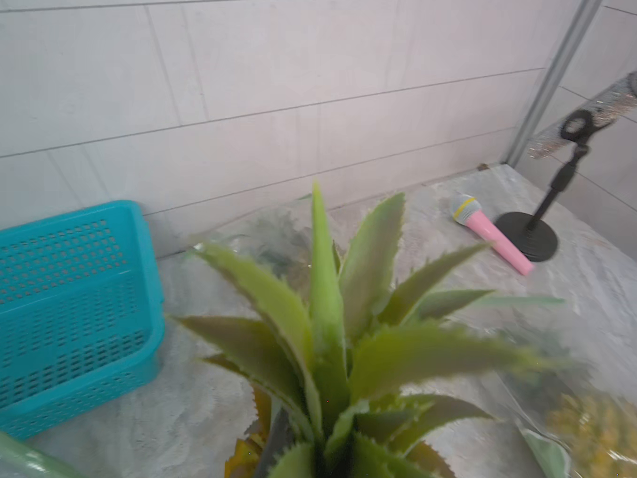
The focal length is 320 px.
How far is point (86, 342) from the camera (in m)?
0.419
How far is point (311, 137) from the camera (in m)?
0.532
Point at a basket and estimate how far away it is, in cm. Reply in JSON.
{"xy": [30, 319], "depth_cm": 43.5}
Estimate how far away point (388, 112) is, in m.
0.565
